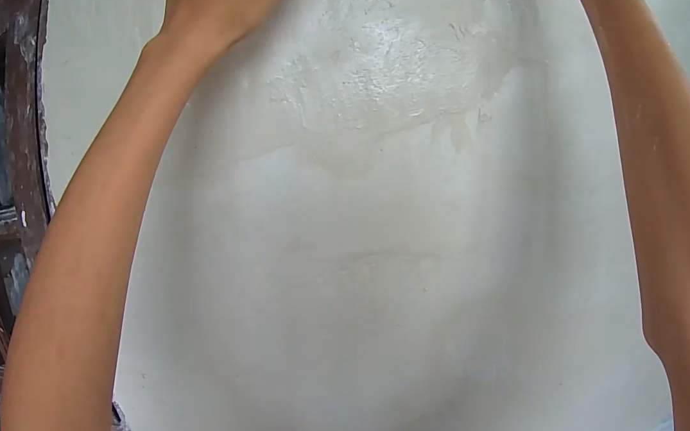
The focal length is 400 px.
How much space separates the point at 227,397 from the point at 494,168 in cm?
32.7

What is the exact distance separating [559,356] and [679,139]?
30.5cm

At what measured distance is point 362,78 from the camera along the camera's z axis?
28.4 centimetres

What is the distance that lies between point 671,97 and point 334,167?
0.764ft

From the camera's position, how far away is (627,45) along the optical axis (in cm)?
15.4

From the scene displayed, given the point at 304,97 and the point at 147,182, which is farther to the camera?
the point at 304,97

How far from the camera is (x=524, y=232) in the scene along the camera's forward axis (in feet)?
1.055

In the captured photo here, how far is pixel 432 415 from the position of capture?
0.370 m

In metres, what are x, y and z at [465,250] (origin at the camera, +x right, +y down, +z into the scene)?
(0.102, 0.029, 0.323)

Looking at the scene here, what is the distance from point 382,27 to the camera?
27.3cm

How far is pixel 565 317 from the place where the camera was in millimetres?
347

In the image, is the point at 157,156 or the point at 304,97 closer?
the point at 157,156

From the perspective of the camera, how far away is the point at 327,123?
11.49 inches

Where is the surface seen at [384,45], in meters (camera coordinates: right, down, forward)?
(0.026, -0.129, 0.277)

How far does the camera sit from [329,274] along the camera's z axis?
321mm

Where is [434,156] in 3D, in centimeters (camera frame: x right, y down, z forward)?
(6.9, -4.7, 30.3)

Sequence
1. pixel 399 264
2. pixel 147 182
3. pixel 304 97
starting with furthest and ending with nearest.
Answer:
1. pixel 399 264
2. pixel 304 97
3. pixel 147 182

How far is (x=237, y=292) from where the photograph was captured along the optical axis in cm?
32.1

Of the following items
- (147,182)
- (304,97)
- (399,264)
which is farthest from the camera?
(399,264)

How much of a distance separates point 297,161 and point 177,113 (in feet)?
0.380

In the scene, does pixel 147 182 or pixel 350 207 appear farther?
pixel 350 207

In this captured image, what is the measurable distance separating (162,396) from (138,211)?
261mm

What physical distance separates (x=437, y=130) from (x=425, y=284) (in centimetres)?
13.0
